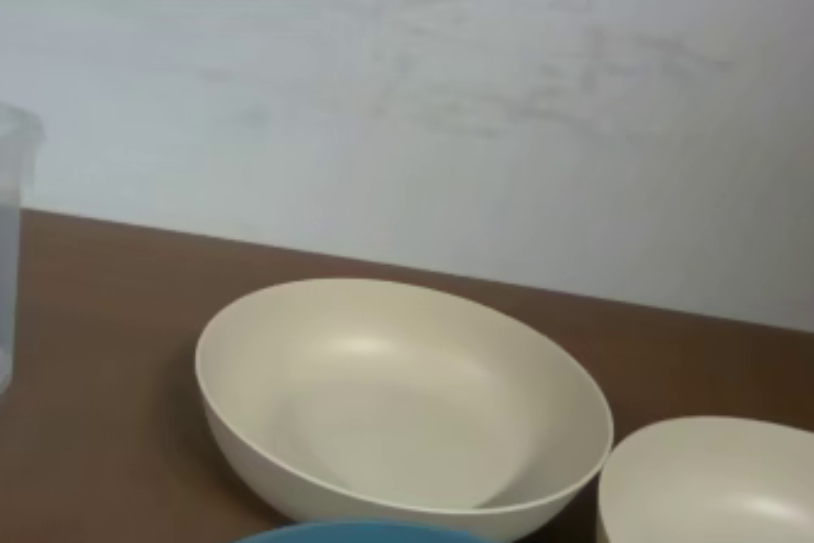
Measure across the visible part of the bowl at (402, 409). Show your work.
True size ≈ 18.9 cm
Opposite edges: (202, 386), (608, 429)
Size in pixels = sqrt((608 - 202)^2 + (429 - 386)^2) = 408 px
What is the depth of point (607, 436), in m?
0.354
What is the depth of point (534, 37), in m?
0.532
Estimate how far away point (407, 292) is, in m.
0.467
